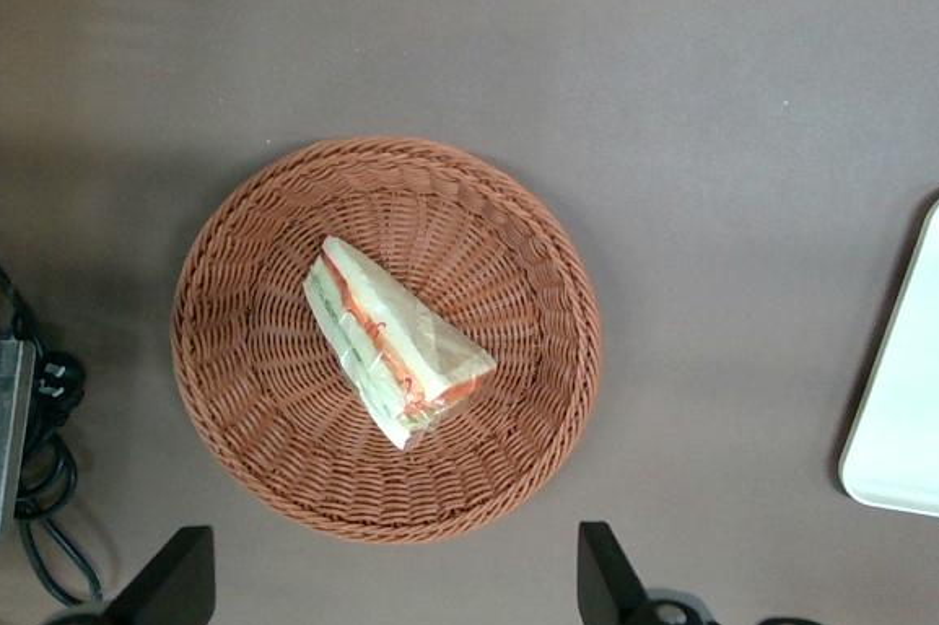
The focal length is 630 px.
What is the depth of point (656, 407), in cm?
49.8
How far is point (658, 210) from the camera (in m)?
0.464
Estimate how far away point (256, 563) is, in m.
0.524
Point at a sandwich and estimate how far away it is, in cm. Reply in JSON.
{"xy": [388, 344], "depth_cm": 37.9}
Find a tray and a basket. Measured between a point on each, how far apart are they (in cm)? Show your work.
Tray: at (938, 370), depth ≈ 49.1 cm
Basket: at (240, 401), depth ≈ 46.1 cm
Difference in the image plane ≈ 53.5 cm
Depth difference = 49.1 - 46.1 = 3.0 cm
Distance = sqrt(difference in the image plane^2 + depth difference^2) = sqrt(53.5^2 + 3.0^2) = 53.6 cm
